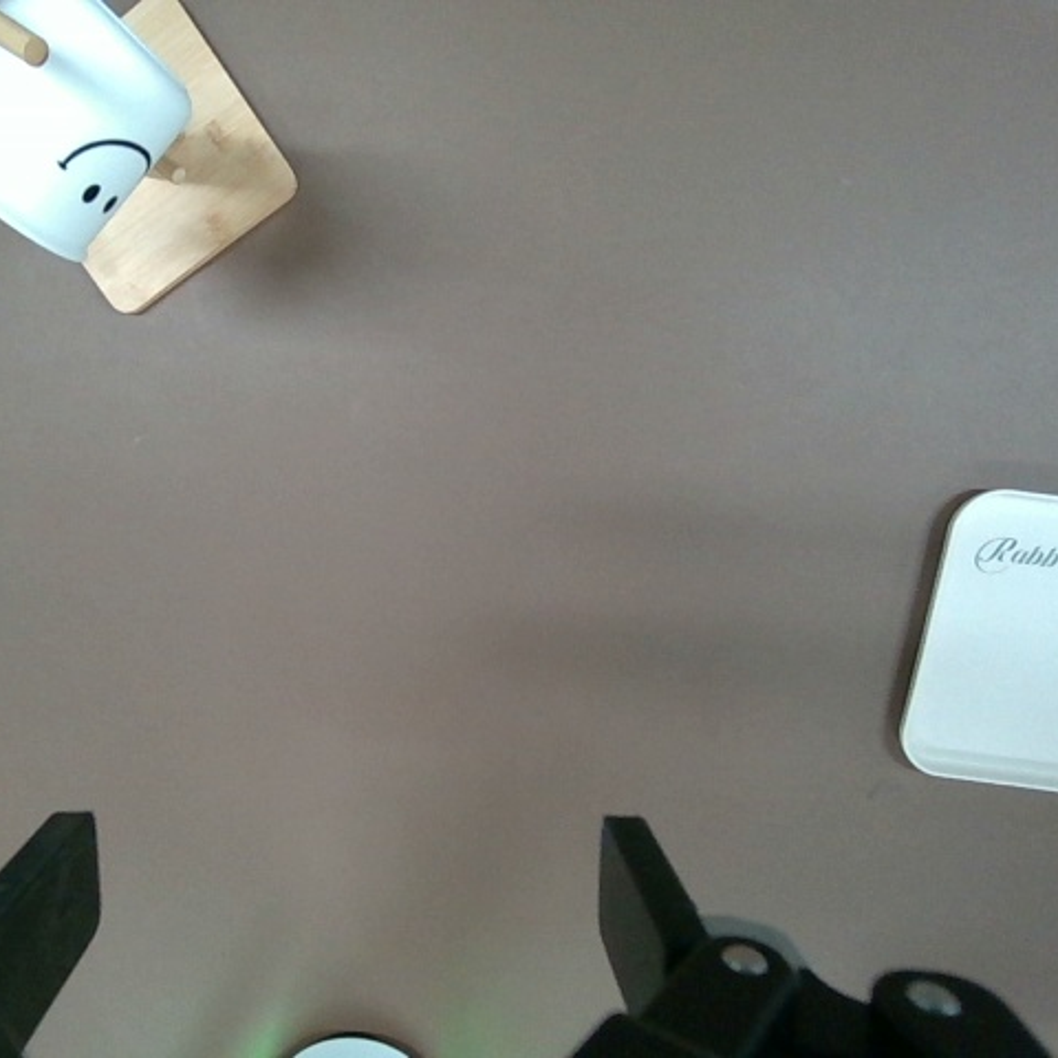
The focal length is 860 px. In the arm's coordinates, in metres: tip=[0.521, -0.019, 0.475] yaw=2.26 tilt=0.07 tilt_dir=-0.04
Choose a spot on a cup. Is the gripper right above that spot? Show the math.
Cup: pixel (45, 122)
Going straight down, the gripper lands at: (421, 530)
Offset right in the image ≈ -0.131 m
Offset up in the image ≈ 0.198 m
Image right, in the arm's axes = (cos(yaw), sin(yaw)) = (cos(2.26), sin(2.26)) = (-0.636, 0.772)
Image up, in the arm's axes = (-sin(yaw), cos(yaw)) = (-0.772, -0.636)
Move = offset right * image right + offset up * image up = -0.131 * (-0.636, 0.772) + 0.198 * (-0.772, -0.636) = (-0.070, -0.227) m
New position = tip + move = (0.521, -0.019) + (-0.070, -0.227) = (0.451, -0.246) m
Length of the move = sqrt((-0.070)^2 + (-0.227)^2) = 0.238 m
Lined up (within 0.02 m)? 0.238 >= 0.02, so no
